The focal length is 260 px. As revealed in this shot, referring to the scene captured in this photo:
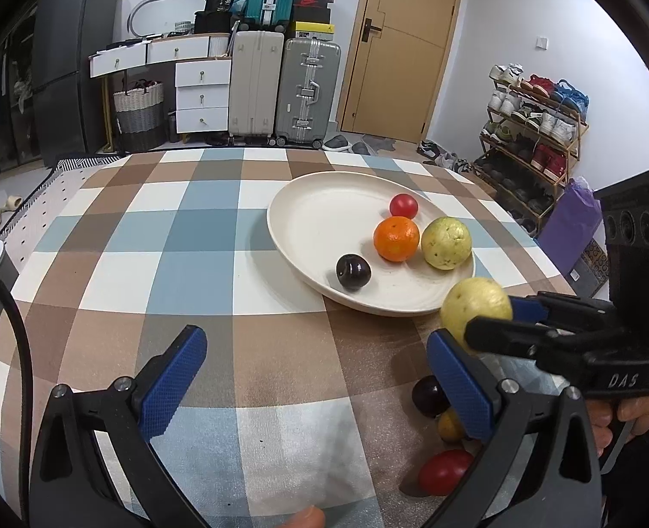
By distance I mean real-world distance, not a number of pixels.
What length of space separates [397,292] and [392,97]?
2.332 m

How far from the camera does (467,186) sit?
438 mm

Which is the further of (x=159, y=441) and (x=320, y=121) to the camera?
(x=320, y=121)

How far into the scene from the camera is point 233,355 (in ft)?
0.485

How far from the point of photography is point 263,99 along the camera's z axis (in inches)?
52.96

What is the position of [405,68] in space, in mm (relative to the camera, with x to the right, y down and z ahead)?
(720, -1664, 1736)

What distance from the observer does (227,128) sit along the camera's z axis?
1.422 metres

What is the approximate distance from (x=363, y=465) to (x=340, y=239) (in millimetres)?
186

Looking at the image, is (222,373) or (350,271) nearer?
(222,373)

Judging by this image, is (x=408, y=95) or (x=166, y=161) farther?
(x=408, y=95)

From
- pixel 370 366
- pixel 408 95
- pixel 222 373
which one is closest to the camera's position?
pixel 222 373

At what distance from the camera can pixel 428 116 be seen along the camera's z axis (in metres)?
2.118

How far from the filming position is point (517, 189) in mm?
1207

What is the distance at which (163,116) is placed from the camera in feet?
4.204

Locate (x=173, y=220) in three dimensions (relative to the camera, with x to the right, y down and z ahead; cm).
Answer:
(-14.7, -4.2, 22.5)

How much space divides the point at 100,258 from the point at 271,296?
163 mm

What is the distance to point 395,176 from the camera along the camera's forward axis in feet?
1.275

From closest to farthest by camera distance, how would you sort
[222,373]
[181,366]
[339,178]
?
[181,366]
[222,373]
[339,178]

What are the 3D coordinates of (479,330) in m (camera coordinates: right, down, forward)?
(0.081, 0.035, 0.117)

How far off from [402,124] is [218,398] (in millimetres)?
2555

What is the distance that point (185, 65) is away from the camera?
1.032m

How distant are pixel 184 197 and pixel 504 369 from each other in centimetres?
35.3

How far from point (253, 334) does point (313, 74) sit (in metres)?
1.608
